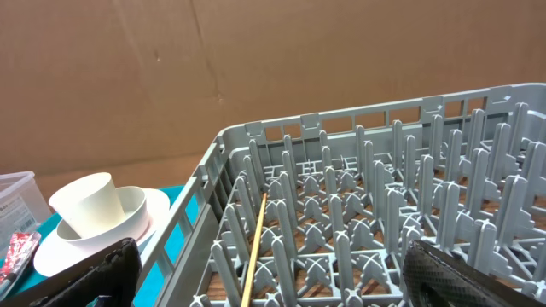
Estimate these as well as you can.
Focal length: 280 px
Operator: Rotate the picture 90 degrees anticlockwise: which edge, top or bottom, is the grey dish rack seen at column 444, row 175 now closer to?
Robot: Top
Operator: To slip past the grey dish rack seen at column 444, row 175 without contact, should the gripper travel along the right or left part of the frame?
Robot: Left
